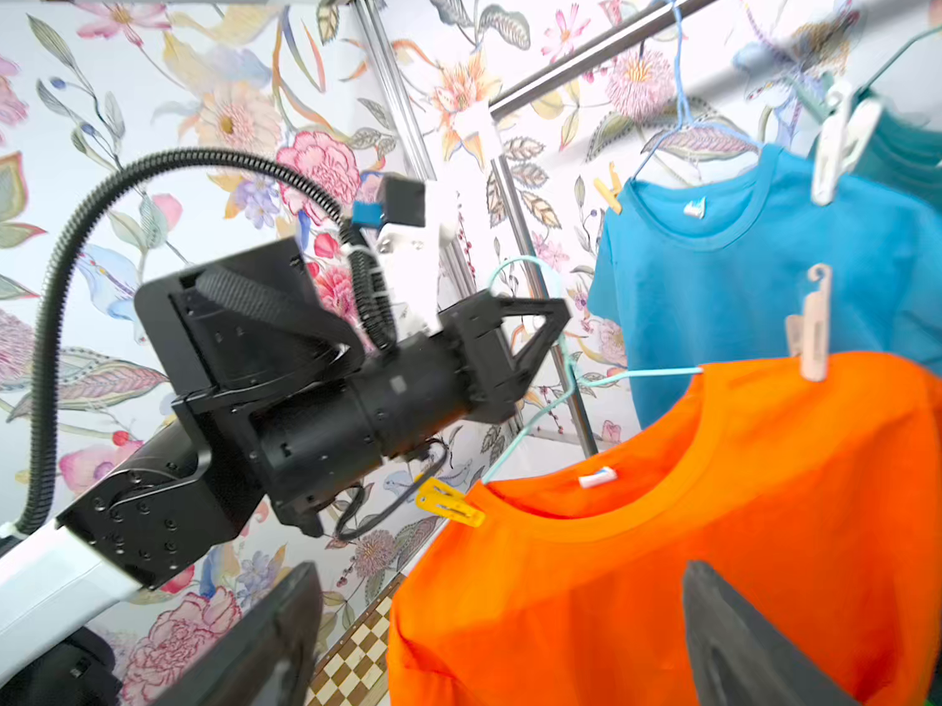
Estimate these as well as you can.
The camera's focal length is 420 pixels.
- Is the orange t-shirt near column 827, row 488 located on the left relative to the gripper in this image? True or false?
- False
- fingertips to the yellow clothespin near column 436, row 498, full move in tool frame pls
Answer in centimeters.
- 4.5 cm left / 12.5 cm down / 15.1 cm forward
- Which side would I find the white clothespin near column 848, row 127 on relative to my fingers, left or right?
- Right
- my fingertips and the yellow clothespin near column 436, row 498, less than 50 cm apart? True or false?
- True
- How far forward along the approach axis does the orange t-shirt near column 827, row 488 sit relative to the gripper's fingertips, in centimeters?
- About 12.2 cm
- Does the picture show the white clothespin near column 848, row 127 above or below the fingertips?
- Above
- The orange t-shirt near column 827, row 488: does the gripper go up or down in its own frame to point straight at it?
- Down
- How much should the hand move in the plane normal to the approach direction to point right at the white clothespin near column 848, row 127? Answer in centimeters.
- 20.5 cm right / 8.8 cm up
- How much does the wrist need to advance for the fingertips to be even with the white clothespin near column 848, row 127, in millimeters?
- About 217 mm
